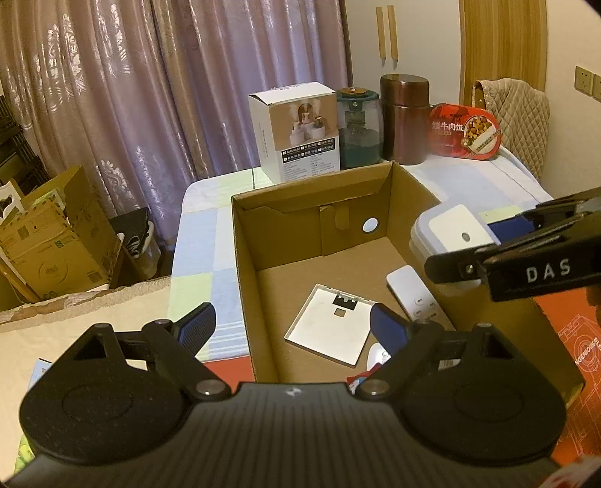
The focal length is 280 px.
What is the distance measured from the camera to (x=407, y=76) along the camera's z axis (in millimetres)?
503

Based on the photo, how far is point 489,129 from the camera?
20.57 inches

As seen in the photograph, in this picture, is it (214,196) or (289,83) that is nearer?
(214,196)

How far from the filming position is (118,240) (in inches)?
41.10

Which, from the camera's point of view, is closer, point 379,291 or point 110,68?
point 379,291

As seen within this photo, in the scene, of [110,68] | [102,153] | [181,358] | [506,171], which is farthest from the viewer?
[102,153]

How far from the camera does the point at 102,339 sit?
2.89 inches

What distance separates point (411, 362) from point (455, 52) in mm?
838

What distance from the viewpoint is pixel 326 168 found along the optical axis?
53.9 cm

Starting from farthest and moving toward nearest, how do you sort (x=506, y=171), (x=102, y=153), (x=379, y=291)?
(x=102, y=153)
(x=506, y=171)
(x=379, y=291)

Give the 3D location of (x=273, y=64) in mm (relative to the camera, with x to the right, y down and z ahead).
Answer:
(-99, -833, 1155)

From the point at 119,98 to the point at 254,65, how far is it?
685mm

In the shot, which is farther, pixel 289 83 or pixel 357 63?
pixel 289 83

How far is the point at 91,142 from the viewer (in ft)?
3.717

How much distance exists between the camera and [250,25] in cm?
100.6

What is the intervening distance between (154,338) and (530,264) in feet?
0.471

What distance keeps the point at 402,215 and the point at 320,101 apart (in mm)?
251

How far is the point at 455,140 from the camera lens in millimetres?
564

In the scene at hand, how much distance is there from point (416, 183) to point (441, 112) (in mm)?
399

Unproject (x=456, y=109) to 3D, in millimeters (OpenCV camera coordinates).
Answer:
(382, -306, 530)

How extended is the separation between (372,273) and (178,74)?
3.903 ft

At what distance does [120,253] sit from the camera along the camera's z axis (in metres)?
1.030

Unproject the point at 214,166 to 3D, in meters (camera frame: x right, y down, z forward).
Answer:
(-0.416, -0.377, 1.398)
